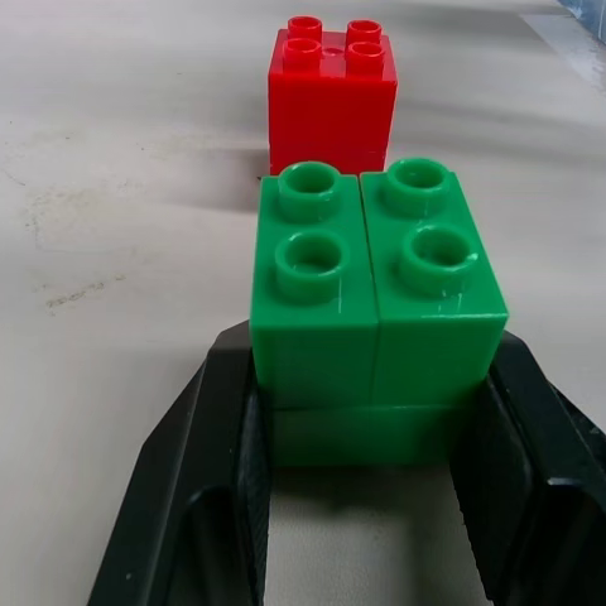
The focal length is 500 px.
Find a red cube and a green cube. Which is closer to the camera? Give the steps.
Red cube: at (331, 95), depth ≈ 11.7 cm
Green cube: at (375, 289), depth ≈ 6.8 cm
Depths: 6.8 < 11.7
Closer to the camera: green cube
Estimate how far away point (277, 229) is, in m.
0.080
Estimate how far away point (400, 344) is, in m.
0.067
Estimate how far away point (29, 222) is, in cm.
13.6
